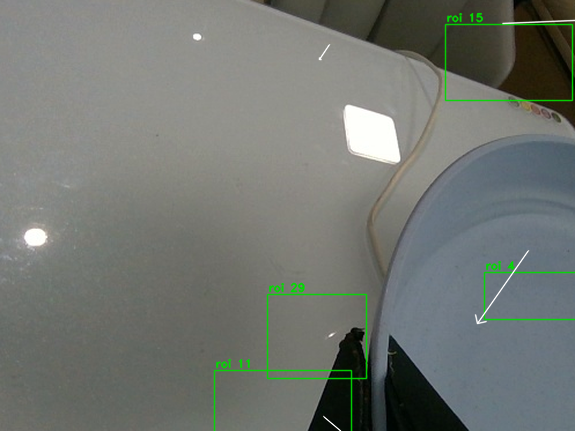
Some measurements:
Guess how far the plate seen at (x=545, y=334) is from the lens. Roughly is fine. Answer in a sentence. It's 13 cm away.
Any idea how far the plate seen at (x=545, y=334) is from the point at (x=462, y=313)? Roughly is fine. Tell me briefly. Approximately 3 cm.
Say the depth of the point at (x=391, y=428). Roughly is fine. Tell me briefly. About 8 cm.
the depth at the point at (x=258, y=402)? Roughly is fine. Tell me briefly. Depth: 35 cm.
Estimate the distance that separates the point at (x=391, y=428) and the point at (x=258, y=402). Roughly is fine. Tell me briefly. Straight line: 30 cm.
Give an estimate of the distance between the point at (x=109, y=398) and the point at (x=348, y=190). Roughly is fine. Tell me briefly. 31 cm
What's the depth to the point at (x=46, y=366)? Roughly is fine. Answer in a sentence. The camera is 31 cm from the point at (x=46, y=366).
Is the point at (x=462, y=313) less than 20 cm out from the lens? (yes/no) Yes
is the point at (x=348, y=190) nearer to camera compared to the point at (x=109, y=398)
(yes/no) No
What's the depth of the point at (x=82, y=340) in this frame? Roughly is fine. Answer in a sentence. It's about 33 cm away.
